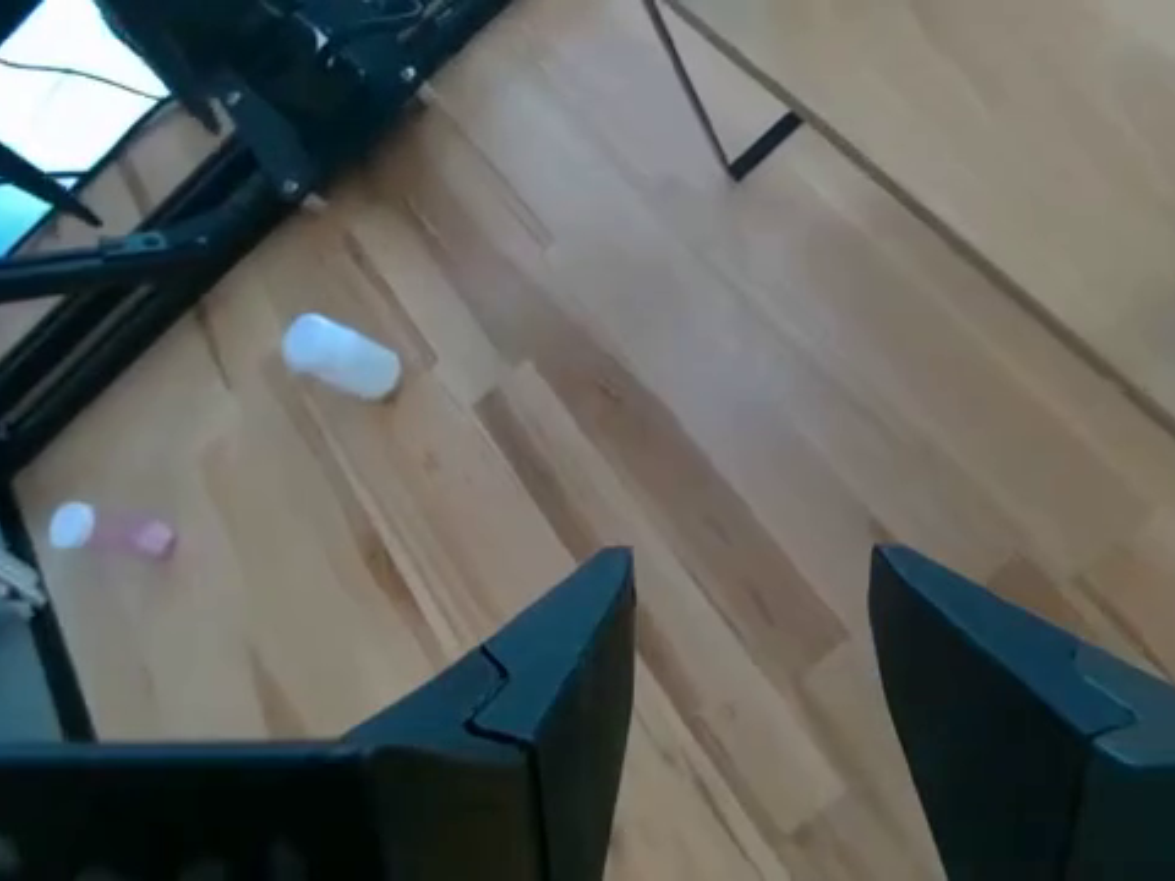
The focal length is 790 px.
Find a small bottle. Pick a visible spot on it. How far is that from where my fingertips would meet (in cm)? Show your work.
Where the fingertips would meet: at (767, 576), depth ≈ 10.9 cm
Small bottle: at (326, 353), depth ≈ 42.9 cm
Ahead = object depth − fingertip depth = 42.9 − 10.9 = 32.0 cm
Right of the fingertips ≈ -20.8 cm
Down from the fingertips ≈ -6.7 cm
Distance = √(ahead² + right² + down²) = √(32.0² + (-20.8)² + (-6.7)²) = 38.7 cm
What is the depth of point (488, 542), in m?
0.428
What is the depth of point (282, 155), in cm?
50.2
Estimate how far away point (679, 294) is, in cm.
42.8
